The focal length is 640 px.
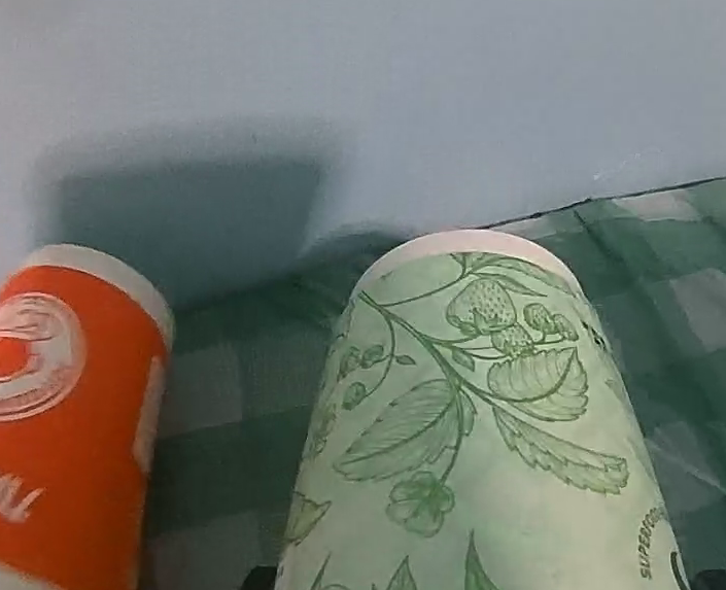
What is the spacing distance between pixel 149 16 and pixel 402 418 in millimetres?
115

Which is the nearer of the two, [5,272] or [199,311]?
[5,272]

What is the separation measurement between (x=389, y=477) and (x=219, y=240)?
13.4cm

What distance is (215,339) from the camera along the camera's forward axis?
21.7cm

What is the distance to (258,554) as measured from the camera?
0.171 meters

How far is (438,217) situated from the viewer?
222 millimetres

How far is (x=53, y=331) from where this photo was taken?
0.152 meters

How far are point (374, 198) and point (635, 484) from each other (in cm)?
14.1

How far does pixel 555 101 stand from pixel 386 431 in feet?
0.453

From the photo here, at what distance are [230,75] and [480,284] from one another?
0.301 feet

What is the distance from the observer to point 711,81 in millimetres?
191

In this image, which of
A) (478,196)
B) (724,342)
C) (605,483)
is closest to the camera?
(605,483)

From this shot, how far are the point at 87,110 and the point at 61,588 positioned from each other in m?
0.117

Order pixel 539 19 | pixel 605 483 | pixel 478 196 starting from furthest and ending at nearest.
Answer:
1. pixel 478 196
2. pixel 539 19
3. pixel 605 483

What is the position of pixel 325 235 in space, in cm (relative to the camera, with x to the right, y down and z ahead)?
(-1.3, -2.1, 21.7)

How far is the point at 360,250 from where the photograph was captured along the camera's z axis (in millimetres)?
227

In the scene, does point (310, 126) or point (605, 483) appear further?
point (310, 126)

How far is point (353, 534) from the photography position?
0.280ft

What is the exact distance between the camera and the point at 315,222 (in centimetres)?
21.1

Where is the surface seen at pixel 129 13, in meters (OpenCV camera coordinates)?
(-0.059, -0.070, 0.137)

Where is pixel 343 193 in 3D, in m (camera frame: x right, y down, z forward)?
(-0.007, -0.033, 0.204)

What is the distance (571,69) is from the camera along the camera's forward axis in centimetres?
18.1

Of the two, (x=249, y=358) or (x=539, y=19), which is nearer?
(x=539, y=19)
